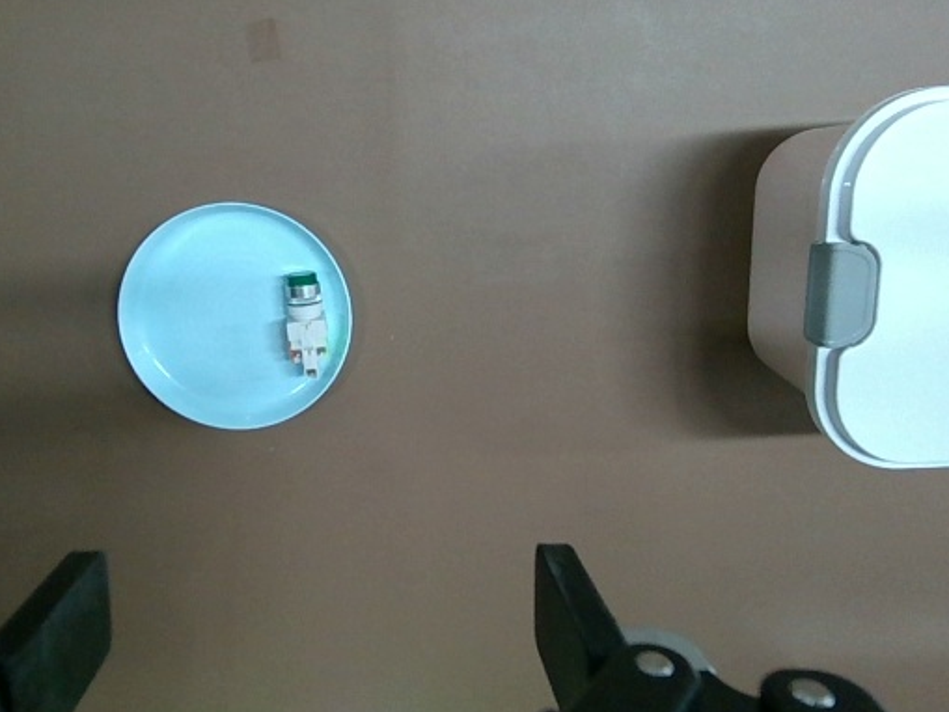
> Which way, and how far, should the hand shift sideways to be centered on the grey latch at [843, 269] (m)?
0.293 metres right
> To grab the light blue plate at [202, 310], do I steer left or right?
left
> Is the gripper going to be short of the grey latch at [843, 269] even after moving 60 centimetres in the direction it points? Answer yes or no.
no
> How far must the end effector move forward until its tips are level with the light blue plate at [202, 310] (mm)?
about 419 millimetres
